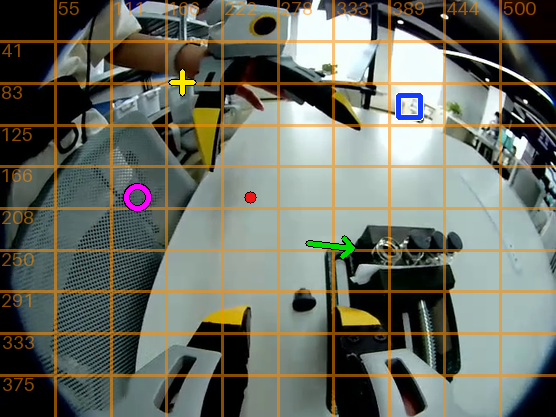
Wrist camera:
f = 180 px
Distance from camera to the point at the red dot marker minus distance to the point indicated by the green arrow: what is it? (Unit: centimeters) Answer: 6.2 cm.
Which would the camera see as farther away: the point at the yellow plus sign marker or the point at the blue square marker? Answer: The point at the blue square marker.
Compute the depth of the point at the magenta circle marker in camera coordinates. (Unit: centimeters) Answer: 18.6 cm.
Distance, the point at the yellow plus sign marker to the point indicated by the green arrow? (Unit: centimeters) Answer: 193.8 cm.
